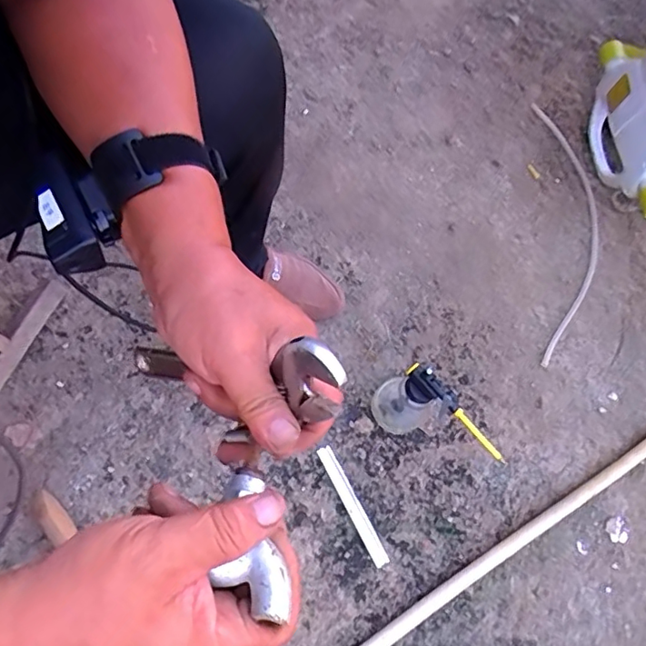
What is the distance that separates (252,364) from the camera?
29.8 centimetres

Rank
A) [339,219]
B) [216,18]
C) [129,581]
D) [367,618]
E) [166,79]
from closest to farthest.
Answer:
[129,581] < [166,79] < [216,18] < [367,618] < [339,219]

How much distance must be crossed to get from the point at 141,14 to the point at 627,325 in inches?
35.95

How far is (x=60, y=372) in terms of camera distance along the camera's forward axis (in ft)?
2.607

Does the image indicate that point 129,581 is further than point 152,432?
No

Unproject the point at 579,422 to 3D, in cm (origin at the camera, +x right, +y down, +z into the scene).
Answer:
(40.4, 15.8, 87.9)

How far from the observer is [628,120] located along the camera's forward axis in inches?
46.00

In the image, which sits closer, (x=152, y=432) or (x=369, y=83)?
(x=152, y=432)

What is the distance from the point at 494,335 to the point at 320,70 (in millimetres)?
684

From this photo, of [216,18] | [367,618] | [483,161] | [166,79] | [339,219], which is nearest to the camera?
[166,79]

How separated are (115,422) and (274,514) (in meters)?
0.585

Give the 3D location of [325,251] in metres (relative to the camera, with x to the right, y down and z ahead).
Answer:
(0.005, -0.126, 0.972)

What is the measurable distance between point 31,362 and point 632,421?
3.010 ft

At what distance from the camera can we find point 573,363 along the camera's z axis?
92.4cm

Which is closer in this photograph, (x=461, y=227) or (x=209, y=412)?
(x=209, y=412)

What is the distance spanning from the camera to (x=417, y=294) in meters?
0.962

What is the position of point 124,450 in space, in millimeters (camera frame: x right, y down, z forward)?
(-275, 177, 769)

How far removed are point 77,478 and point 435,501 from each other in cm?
49.9

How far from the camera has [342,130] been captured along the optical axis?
3.663 feet

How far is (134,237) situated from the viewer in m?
0.342

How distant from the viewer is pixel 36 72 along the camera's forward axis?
0.354 meters

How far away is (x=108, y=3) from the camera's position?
0.321m

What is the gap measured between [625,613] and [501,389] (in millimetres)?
345
